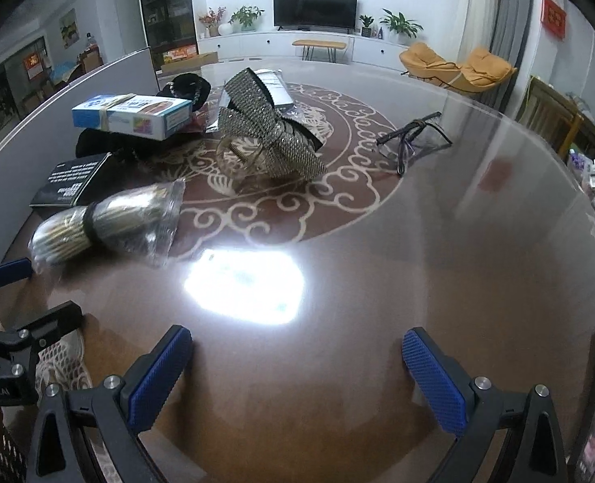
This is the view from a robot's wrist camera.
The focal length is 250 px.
Q: distance between the glittering bow at (271, 127) and the glossy tabletop at (433, 242)? Use cm. Just the number. 15.5
Estimate depth: the glittering bow at (271, 127). Use cm. Just the number. 17.9
How far is point (349, 173) located from point (296, 127)? Use cm. Just the number. 6.7
Can you estimate how far point (307, 442) is from point (113, 117)? Use cm. Just the number. 32.2
Work out how far the glossy tabletop at (433, 242) is from the camera's viewpoint. Use cm. Just the number. 18.1
Next, the distance between point (373, 304) and point (271, 182). Use cm. Just the number. 13.6
Camera distance of point (271, 182)? Use cm. Just the number. 22.0
Estimate how far from the lens point (296, 127) is. Use cm. Just the number. 22.3
